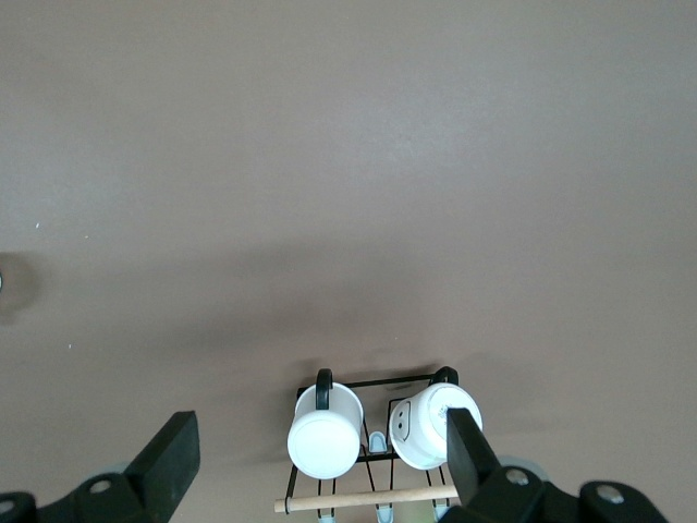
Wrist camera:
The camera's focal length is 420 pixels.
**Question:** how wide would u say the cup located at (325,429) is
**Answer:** Roughly 7.9cm.

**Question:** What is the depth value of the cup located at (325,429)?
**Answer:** About 48.9cm.

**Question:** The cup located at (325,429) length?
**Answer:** About 11.6cm.

